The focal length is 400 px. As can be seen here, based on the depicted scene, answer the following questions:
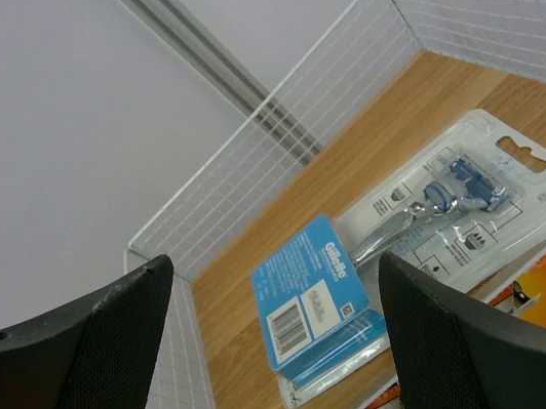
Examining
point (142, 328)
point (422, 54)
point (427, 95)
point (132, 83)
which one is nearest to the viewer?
point (142, 328)

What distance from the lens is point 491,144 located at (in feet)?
0.777

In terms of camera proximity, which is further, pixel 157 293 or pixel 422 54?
pixel 422 54

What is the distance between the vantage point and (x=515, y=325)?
0.080 meters

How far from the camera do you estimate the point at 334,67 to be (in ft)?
1.513

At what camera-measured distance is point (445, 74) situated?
300 mm

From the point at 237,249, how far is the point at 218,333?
0.077 m

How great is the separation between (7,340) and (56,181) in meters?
0.393

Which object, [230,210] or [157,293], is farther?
[230,210]

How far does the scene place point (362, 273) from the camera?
0.235 m

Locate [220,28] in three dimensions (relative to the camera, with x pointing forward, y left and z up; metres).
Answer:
(0.461, 0.060, 0.201)

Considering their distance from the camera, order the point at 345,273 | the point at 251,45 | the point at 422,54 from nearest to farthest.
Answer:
the point at 345,273
the point at 422,54
the point at 251,45

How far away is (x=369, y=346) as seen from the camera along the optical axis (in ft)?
0.701

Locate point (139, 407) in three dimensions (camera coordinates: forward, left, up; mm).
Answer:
(112, 38, -57)

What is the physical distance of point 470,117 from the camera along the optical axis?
0.851 feet

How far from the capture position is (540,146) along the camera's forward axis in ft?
0.704

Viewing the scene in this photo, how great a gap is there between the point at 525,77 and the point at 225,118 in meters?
0.331

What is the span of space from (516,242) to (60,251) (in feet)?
1.421

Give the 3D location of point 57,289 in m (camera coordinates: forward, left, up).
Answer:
(0.450, 0.243, -0.096)

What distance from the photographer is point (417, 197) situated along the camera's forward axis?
0.247 m

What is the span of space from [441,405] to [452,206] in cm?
15.3

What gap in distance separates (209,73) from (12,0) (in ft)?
0.642

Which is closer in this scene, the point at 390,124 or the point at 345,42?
the point at 390,124
